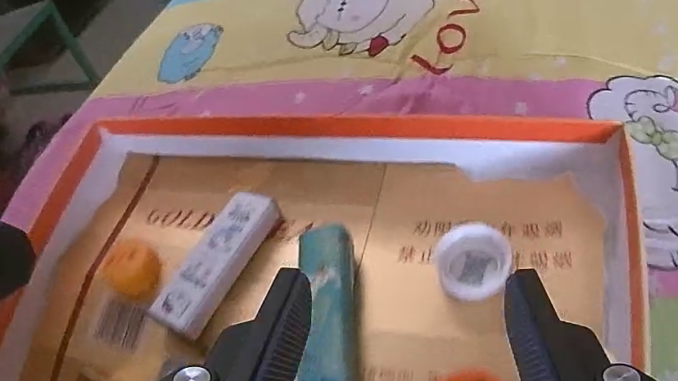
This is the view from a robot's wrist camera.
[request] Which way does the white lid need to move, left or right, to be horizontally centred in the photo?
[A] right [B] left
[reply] B
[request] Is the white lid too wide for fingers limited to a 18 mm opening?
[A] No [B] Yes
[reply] B
